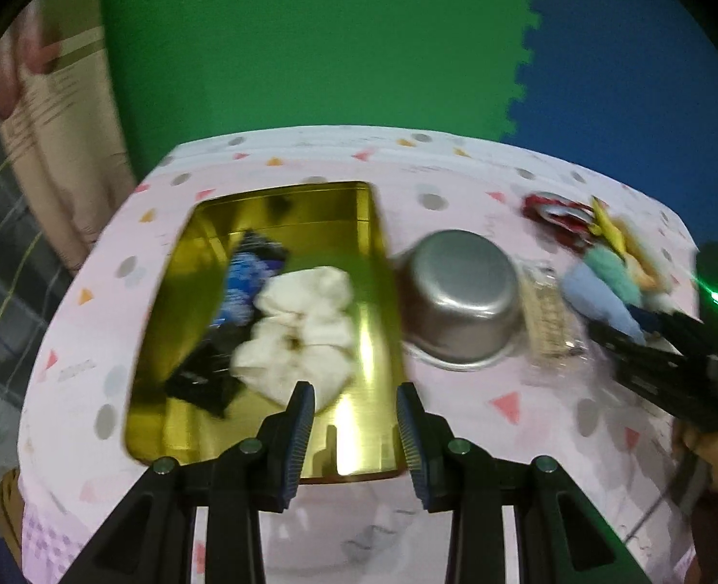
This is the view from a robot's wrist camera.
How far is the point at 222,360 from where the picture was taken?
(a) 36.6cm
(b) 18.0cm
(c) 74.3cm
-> b
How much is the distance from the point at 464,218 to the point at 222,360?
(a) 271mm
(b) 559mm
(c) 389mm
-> a
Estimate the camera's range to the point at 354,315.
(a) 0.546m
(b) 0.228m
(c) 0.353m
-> b
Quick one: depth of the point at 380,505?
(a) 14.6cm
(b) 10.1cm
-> a
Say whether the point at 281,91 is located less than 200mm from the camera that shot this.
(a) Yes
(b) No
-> b
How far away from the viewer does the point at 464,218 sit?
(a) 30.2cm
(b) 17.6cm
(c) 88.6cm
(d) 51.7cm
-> a
